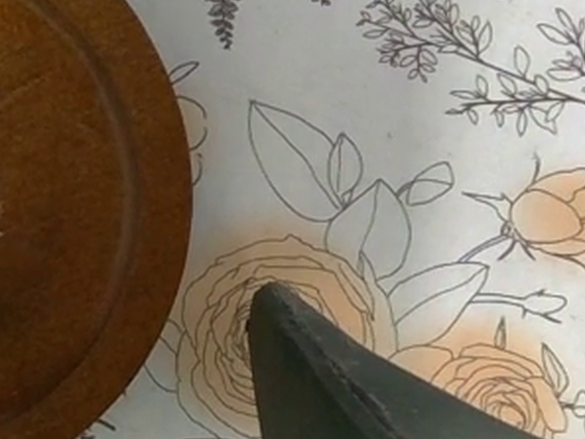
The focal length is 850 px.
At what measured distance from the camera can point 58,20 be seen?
14.2cm

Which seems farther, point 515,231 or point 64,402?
point 515,231

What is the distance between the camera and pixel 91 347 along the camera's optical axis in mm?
146

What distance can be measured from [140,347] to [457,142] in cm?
6.9

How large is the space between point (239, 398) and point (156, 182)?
0.148ft

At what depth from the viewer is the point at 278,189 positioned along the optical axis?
0.16 meters

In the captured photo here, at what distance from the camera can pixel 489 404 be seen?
0.17m

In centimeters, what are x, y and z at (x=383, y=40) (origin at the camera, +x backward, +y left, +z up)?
(-16.1, -1.6, 3.3)

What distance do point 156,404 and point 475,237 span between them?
0.07 m

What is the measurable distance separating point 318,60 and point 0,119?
0.06m

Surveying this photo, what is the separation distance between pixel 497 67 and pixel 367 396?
0.09m

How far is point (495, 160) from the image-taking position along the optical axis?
16.6cm

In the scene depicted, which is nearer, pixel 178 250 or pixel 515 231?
pixel 178 250

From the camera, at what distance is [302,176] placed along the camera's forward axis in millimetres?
161

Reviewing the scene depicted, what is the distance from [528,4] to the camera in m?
0.17

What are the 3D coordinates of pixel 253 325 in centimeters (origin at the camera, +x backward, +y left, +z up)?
(-14.6, 0.7, -1.8)

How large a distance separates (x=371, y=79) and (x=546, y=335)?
5.8 cm

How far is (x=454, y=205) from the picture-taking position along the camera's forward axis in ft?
0.54

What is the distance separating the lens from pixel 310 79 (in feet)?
0.52

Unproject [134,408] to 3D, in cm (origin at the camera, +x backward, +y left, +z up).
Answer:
(-15.9, 3.0, -3.6)
